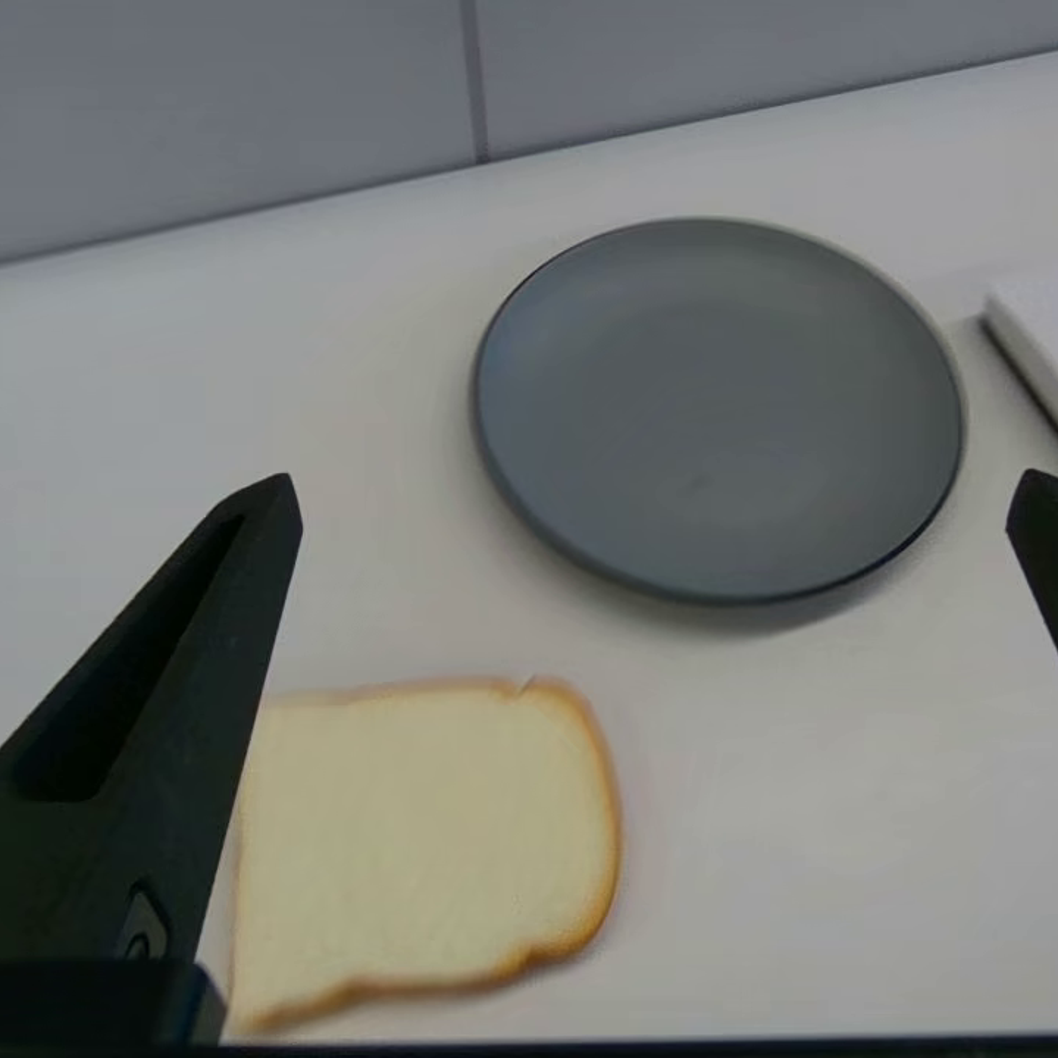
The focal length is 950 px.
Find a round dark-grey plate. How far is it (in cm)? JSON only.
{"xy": [716, 394], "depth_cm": 45.4}
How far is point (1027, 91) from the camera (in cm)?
59.5
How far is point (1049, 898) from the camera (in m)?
0.343
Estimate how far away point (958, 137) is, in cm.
57.1
